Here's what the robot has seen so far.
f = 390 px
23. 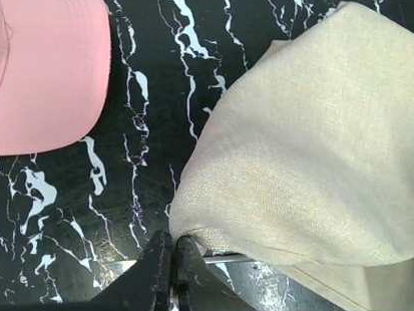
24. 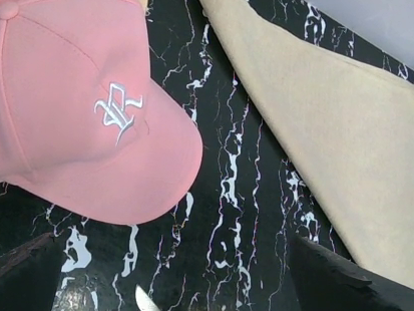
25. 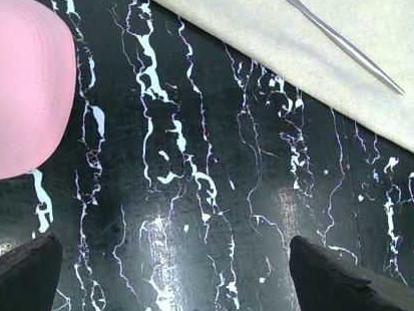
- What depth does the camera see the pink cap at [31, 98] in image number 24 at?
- 25.6 cm
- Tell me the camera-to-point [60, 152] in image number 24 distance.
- 27.9 cm
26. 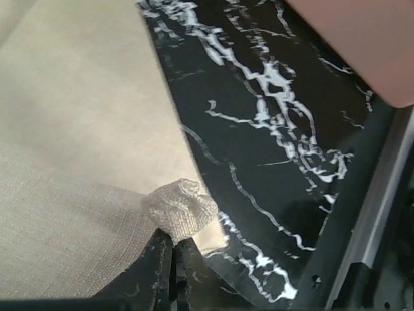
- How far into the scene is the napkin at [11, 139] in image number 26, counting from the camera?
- 19.3 cm
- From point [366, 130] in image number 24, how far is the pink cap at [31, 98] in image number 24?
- 50.6 cm
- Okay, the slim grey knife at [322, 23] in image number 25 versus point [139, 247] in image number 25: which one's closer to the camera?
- point [139, 247] in image number 25
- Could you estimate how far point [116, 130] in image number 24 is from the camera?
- 30.6 cm
